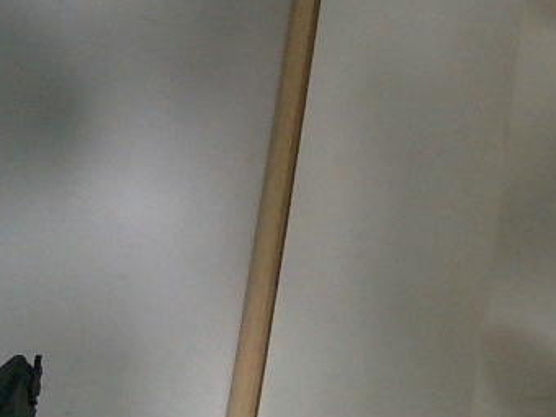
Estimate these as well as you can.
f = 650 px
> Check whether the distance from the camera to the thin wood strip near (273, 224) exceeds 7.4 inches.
yes
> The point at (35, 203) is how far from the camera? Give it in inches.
7.9 inches
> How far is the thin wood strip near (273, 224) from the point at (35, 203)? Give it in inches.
3.8 inches
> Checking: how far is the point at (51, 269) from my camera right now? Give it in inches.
8.0 inches
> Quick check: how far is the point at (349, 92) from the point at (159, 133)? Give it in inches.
2.8 inches
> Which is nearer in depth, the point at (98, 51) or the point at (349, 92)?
the point at (98, 51)
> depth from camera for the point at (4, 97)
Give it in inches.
7.6 inches
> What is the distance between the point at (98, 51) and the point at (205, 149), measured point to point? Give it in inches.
2.1 inches
